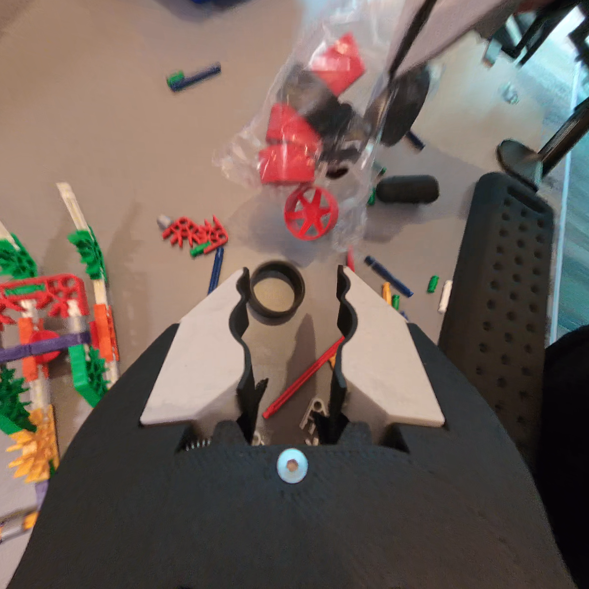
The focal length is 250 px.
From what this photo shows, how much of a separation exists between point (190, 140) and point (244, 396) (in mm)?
235

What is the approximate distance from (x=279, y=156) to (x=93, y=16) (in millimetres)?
263

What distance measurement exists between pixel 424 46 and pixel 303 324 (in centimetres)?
17.7

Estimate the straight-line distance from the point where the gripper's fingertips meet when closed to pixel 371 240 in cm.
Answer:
12.2

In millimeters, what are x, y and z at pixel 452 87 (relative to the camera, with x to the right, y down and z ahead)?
(212, -278, 333)

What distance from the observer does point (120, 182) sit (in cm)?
19.5

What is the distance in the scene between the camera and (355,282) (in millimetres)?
115

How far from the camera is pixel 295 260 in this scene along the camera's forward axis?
215 millimetres

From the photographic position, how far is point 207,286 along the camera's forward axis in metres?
0.192

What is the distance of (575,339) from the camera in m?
0.235

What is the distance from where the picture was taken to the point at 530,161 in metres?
0.326

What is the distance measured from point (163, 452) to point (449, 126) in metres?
0.420

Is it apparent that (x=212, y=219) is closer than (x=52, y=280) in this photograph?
No

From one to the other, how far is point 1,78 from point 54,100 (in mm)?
38

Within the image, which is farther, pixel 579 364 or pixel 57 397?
pixel 579 364

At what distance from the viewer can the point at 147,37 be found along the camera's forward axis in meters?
0.234

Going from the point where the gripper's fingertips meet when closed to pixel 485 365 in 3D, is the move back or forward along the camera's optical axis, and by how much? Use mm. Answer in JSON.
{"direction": "forward", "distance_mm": 60}

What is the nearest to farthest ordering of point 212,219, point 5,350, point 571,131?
point 5,350
point 212,219
point 571,131

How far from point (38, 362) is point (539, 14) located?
1.179 feet

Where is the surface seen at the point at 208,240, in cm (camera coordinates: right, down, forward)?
(-6.8, -4.3, 19.5)

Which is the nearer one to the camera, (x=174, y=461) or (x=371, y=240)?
(x=174, y=461)

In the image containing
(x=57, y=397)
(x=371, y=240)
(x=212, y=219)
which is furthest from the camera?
(x=371, y=240)

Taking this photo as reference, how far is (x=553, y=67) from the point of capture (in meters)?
2.463

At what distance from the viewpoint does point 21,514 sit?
0.445ft

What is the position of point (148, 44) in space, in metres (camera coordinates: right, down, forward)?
(-0.137, -0.236, 0.233)

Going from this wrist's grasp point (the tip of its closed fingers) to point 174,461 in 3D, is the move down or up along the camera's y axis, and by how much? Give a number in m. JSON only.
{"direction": "down", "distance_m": 0.049}

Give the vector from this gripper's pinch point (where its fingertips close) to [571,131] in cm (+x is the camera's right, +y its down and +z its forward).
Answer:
(37.3, -20.4, 18.2)
